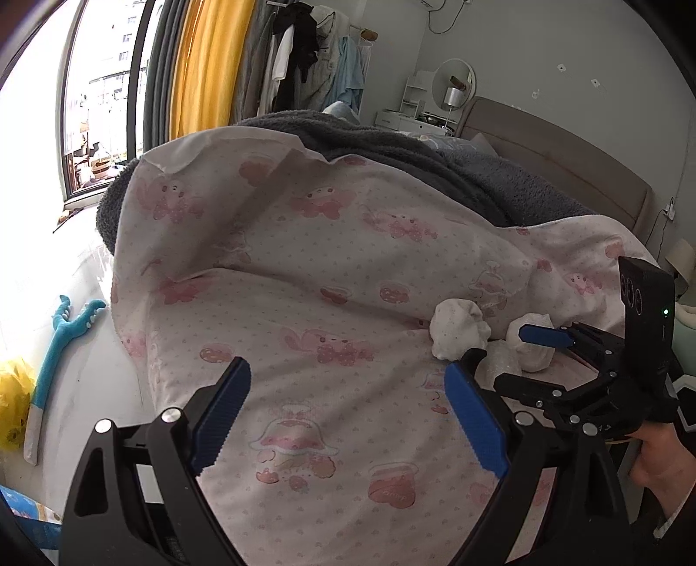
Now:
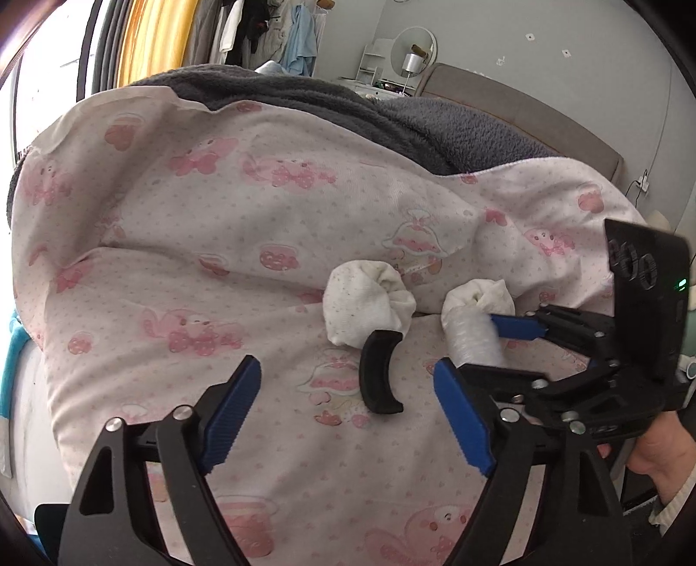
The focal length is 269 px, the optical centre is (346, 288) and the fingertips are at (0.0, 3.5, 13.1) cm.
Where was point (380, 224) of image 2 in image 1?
[468, 271]
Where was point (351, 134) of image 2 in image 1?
[438, 193]
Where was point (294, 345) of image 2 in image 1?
[411, 359]
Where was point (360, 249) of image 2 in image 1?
[453, 290]
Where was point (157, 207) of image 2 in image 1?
[289, 241]
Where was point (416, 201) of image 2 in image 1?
[491, 254]
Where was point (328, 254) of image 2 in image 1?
[431, 293]
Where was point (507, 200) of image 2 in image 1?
[551, 250]
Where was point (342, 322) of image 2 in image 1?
[448, 343]
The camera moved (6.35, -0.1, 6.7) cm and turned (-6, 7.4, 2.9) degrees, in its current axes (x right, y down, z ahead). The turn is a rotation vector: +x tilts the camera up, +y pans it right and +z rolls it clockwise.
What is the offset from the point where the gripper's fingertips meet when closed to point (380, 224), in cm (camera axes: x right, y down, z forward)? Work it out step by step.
Match in image 1: (468, 271)
Lens distortion: too large to triangulate
Depth ≈ 19.6 cm
Right of the camera ≈ 2.6 cm
Down from the camera ≈ -4.8 cm
From the fingertips = (right, down, depth) − fingertips = (2.6, -4.8, 19.6) − (0.0, 3.5, 13.1) = (2.6, -8.3, 6.5) cm
Between the fingers? no
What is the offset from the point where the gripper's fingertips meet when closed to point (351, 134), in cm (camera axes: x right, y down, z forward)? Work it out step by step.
Match in image 1: (438, 193)
Lens distortion: too large to triangulate
Depth ≈ 24.3 cm
Right of the camera ≈ 0.6 cm
Down from the camera ≈ -15.9 cm
From the fingertips = (right, down, depth) − fingertips = (0.6, -15.9, 24.3) − (0.0, 3.5, 13.1) = (0.6, -19.4, 11.2) cm
Between the fingers? no
